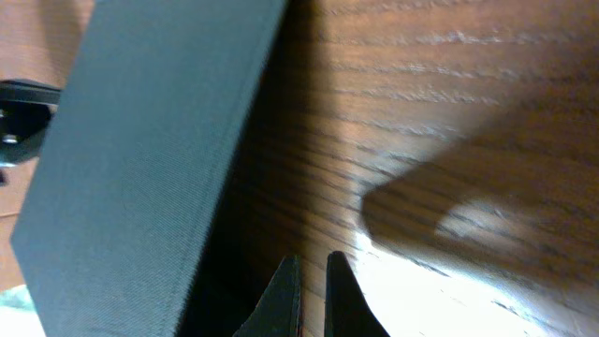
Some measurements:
[INFO] deeper object, the surface at 22,100 vs the surface at 549,93: surface at 22,100
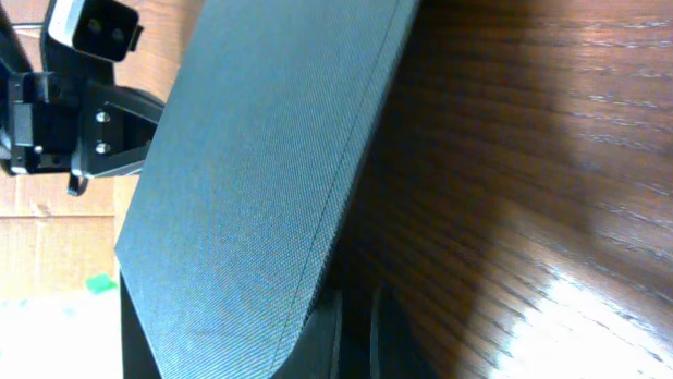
[INFO] deeper object, the surface at 561,359 vs the surface at 127,244: surface at 127,244
